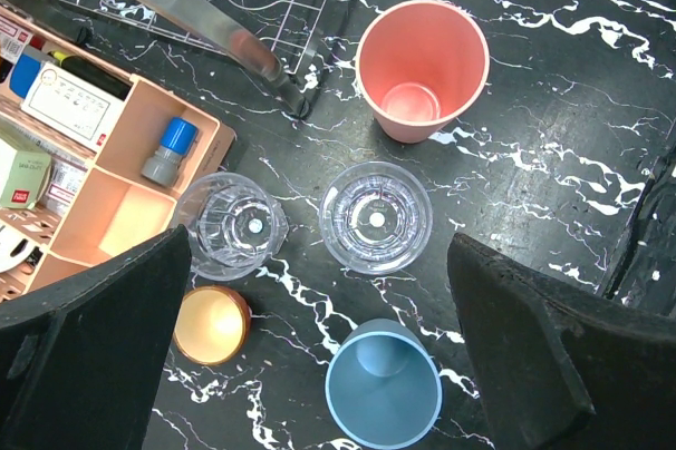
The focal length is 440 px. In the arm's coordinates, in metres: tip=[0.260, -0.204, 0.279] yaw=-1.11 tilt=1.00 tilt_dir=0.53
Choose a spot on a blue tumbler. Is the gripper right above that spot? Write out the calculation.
Blue tumbler: at (383, 395)
Where the gripper would land: (351, 241)
Gap right in the picture ≈ 0.028 m
Gap up in the picture ≈ -0.126 m
Picture right, in the arm's axes = (cos(yaw), sin(yaw)) = (cos(-1.11), sin(-1.11)) = (0.445, -0.896)
Picture up, in the arm's axes = (-sin(yaw), cos(yaw)) = (0.896, 0.445)
Move = gap right · picture right + gap up · picture up = 0.028 · (0.445, -0.896) + (-0.126) · (0.896, 0.445) = (-0.100, -0.081) m
Target = tip + move = (0.260, -0.204) + (-0.100, -0.081) = (0.160, -0.285) m
Length of the move = √((-0.100)² + (-0.081)²) = 0.129 m
Lined up (within 0.02 m)? 0.129 ≥ 0.02, so no
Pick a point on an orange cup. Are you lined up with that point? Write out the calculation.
Orange cup: at (211, 324)
Where the gripper would land: (351, 241)
Gap right in the picture ≈ -0.117 m
Gap up in the picture ≈ -0.071 m
Picture right, in the arm's axes = (cos(yaw), sin(yaw)) = (cos(-1.11), sin(-1.11)) = (0.445, -0.896)
Picture up, in the arm's axes = (-sin(yaw), cos(yaw)) = (0.896, 0.445)
Move = gap right · picture right + gap up · picture up = -0.117 · (0.445, -0.896) + (-0.071) · (0.896, 0.445) = (-0.116, 0.073) m
Target = tip + move = (0.260, -0.204) + (-0.116, 0.073) = (0.144, -0.131) m
Length of the move = √((-0.116)² + 0.073²) = 0.137 m
Lined up (within 0.02 m)? 0.137 ≥ 0.02, so no
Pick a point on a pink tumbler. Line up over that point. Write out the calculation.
Pink tumbler: at (423, 67)
Where the gripper would land: (351, 241)
Gap right in the picture ≈ 0.065 m
Gap up in the picture ≈ 0.151 m
Picture right, in the arm's axes = (cos(yaw), sin(yaw)) = (cos(-1.11), sin(-1.11)) = (0.445, -0.896)
Picture up, in the arm's axes = (-sin(yaw), cos(yaw)) = (0.896, 0.445)
Move = gap right · picture right + gap up · picture up = 0.065 · (0.445, -0.896) + 0.151 · (0.896, 0.445) = (0.164, 0.009) m
Target = tip + move = (0.260, -0.204) + (0.164, 0.009) = (0.424, -0.195) m
Length of the move = √(0.164² + 0.009²) = 0.164 m
Lined up before the move (within 0.02 m)? 0.164 ≥ 0.02, so no
